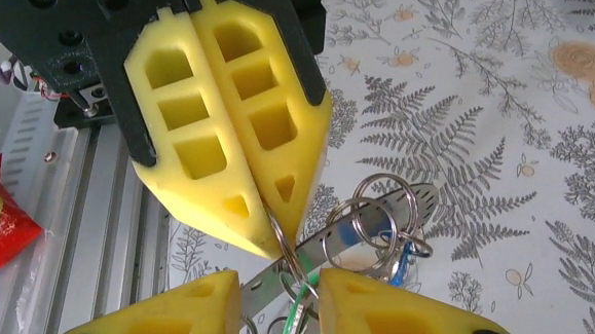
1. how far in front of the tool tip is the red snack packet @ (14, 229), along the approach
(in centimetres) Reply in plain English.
The gripper's remaining advance to be level with the red snack packet @ (14, 229) is 15.1 centimetres.
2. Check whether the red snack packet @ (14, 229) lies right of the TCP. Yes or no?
No.
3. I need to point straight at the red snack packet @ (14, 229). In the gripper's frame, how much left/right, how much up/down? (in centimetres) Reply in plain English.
To line the gripper up with the red snack packet @ (14, 229) in its own frame, it should move 17.7 centimetres to the left and 10.1 centimetres down.
